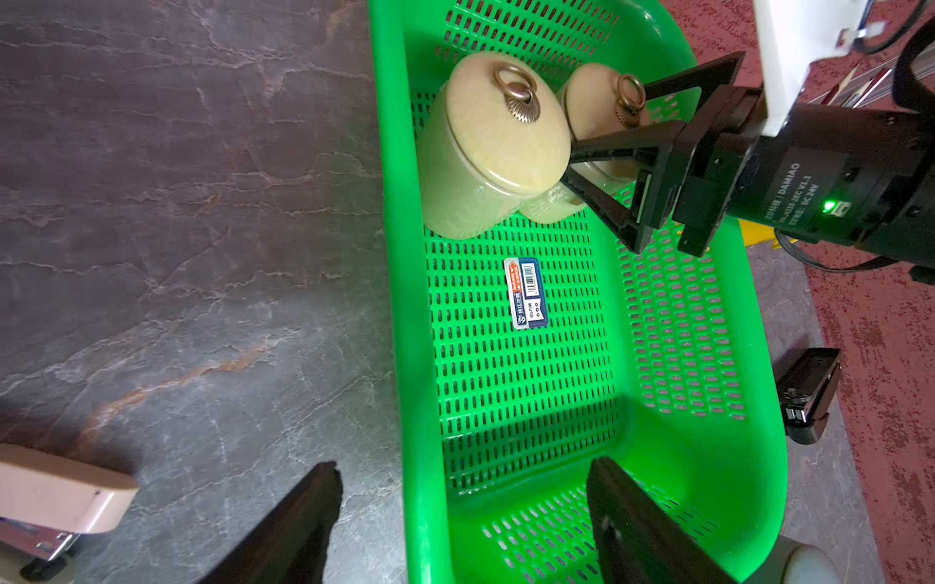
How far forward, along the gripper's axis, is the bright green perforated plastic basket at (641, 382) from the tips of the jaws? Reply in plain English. Along where the gripper points, the separation between its tips and the bright green perforated plastic basket is 16.4 centimetres.
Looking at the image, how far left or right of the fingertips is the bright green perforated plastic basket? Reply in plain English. Seen from the wrist camera, the bright green perforated plastic basket is offset from the fingertips by 15.8 centimetres to the right.
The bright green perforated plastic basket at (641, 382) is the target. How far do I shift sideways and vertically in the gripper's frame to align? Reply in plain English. The sideways and vertical offset from the gripper's axis to the bright green perforated plastic basket at (641, 382) is 15.8 centimetres to the right and 11.3 centimetres down.
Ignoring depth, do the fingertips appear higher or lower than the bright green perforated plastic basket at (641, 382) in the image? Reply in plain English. In the image, the fingertips appear lower than the bright green perforated plastic basket at (641, 382).
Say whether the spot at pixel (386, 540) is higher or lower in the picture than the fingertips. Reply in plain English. In the picture, the spot at pixel (386, 540) appears lower than the fingertips.
